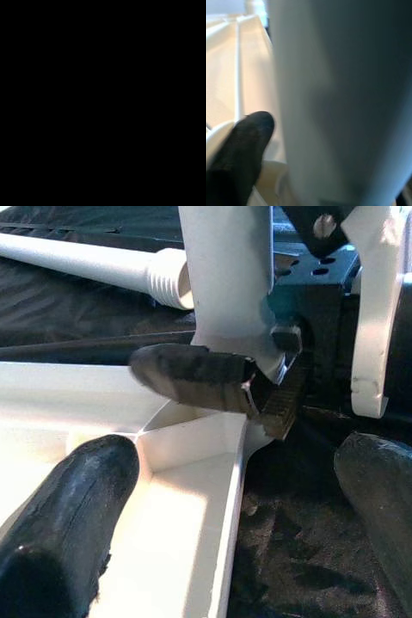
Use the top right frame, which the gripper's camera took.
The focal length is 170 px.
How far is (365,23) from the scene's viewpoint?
4.6cm

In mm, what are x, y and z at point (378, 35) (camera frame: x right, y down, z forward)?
(19, -18, 46)

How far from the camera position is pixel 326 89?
6.0 centimetres

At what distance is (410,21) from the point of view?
0.140ft

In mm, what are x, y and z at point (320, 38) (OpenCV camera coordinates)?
(4, -22, 59)

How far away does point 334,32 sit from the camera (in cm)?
5.4

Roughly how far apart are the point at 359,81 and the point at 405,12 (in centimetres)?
2.0

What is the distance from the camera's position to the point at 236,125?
2.83 inches

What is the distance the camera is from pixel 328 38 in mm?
56

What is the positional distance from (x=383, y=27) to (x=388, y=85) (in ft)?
0.051

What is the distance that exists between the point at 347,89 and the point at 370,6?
2.3 centimetres

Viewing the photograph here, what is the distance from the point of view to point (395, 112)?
5.1 centimetres

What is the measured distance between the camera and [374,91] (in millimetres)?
50

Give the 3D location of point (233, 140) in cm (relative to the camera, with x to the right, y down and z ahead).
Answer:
(-2.9, 1.4, 6.5)

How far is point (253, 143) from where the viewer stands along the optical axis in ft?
0.234

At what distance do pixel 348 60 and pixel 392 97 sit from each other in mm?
17

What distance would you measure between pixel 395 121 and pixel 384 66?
0.017 metres
